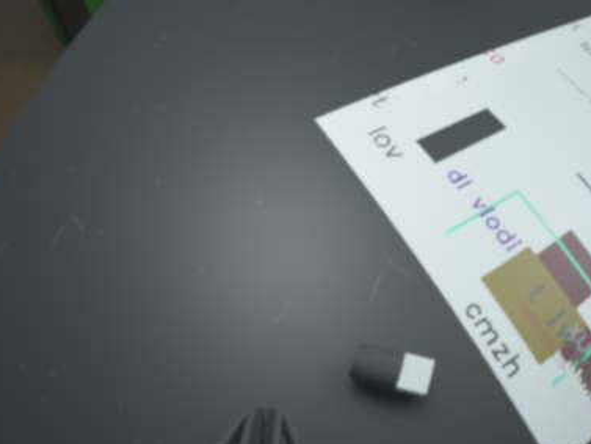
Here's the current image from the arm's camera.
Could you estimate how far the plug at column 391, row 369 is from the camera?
The camera is separated from the plug at column 391, row 369 by 15.3 cm.
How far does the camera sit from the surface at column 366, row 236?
The distance from the camera to the surface at column 366, row 236 is 20.0 cm.
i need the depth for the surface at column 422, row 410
In this image, the depth of the surface at column 422, row 410 is roughly 15.8 cm.
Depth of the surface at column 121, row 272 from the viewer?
From the lens, the surface at column 121, row 272 is about 19.9 cm away.
